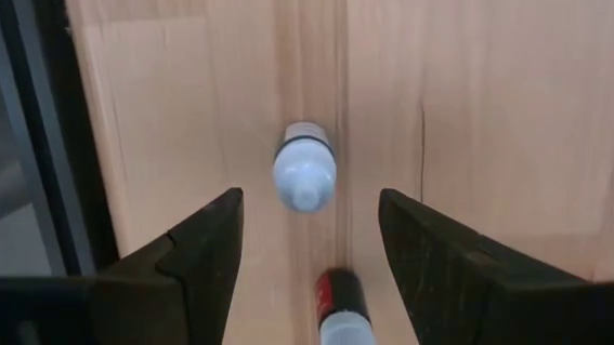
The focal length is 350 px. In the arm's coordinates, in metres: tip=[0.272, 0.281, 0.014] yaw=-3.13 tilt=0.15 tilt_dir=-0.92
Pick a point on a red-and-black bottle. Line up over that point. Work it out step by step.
Red-and-black bottle: at (341, 313)
Where the gripper would land: (318, 188)
Error right in the picture ≈ 0.009 m
Error up in the picture ≈ -0.037 m
Picture right, in the arm's axes = (cos(yaw), sin(yaw)) = (cos(-3.13), sin(-3.13)) = (-1.000, -0.012)
Picture up, in the arm's axes = (-sin(yaw), cos(yaw)) = (0.012, -1.000)
Move = error right · picture right + error up · picture up = 0.009 · (-1.000, -0.012) + (-0.037) · (0.012, -1.000) = (-0.009, 0.037) m
Goal = tip + move = (0.272, 0.281) + (-0.009, 0.037) = (0.263, 0.318) m
Distance to move = √((-0.009)² + 0.037²) = 0.038 m
Lined up before the move (within 0.02 m)? 0.038 ≥ 0.02, so no
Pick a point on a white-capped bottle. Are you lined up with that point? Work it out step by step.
White-capped bottle: at (305, 167)
Where the gripper would land: (318, 188)
Error right in the picture ≈ -0.004 m
Error up in the picture ≈ 0.020 m
Picture right, in the arm's axes = (cos(yaw), sin(yaw)) = (cos(-3.13), sin(-3.13)) = (-1.000, -0.012)
Picture up, in the arm's axes = (-sin(yaw), cos(yaw)) = (0.012, -1.000)
Move = error right · picture right + error up · picture up = -0.004 · (-1.000, -0.012) + 0.020 · (0.012, -1.000) = (0.004, -0.020) m
Goal = tip + move = (0.272, 0.281) + (0.004, -0.020) = (0.276, 0.261) m
Distance to move = √(0.004² + (-0.020)²) = 0.02040 m
Lined up (within 0.02 m)? 0.02040 ≥ 0.02, so no
